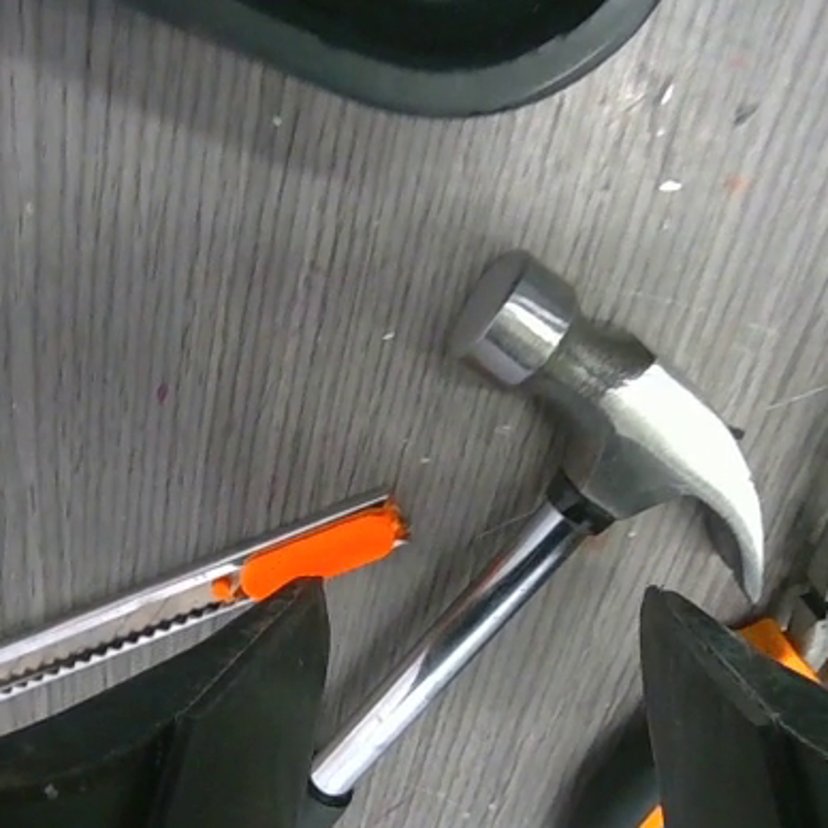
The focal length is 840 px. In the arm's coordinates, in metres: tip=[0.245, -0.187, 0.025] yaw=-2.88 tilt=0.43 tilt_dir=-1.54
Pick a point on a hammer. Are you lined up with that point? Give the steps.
Hammer: at (647, 447)
Spot straight below the gripper: (480, 590)
Error right in the image: about 0.027 m
Error up in the image: about 0.030 m
Image right, in the arm's axes = (cos(yaw), sin(yaw)) = (cos(-2.88), sin(-2.88)) = (-0.966, -0.259)
Image up, in the arm's axes = (-sin(yaw), cos(yaw)) = (0.259, -0.966)
Move = error right * image right + error up * image up = 0.027 * (-0.966, -0.259) + 0.030 * (0.259, -0.966) = (-0.018, -0.036) m
Target = tip + move = (0.245, -0.187) + (-0.018, -0.036) = (0.227, -0.223) m
Distance to move = sqrt((-0.018)^2 + (-0.036)^2) = 0.040 m
Lined up (within 0.02 m)? 0.040 >= 0.02, so no
